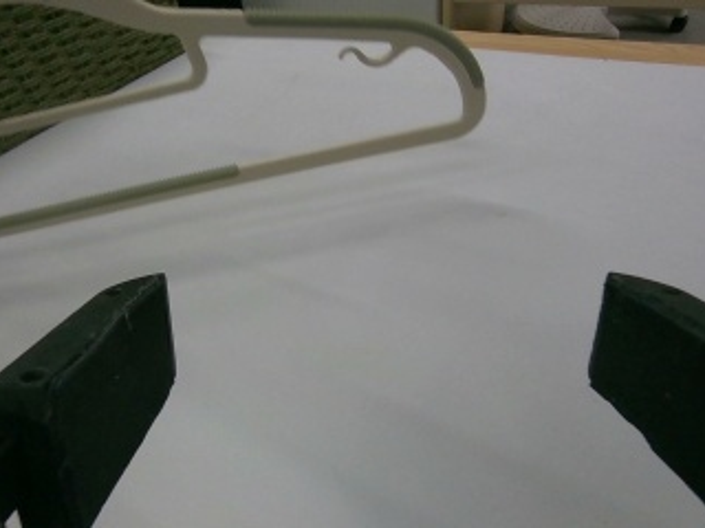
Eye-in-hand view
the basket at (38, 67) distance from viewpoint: 16 in
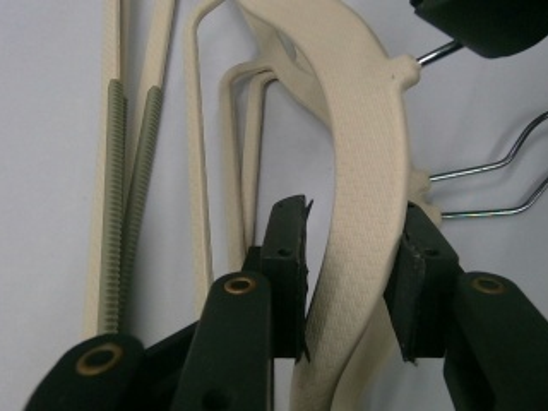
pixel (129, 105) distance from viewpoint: 7 in
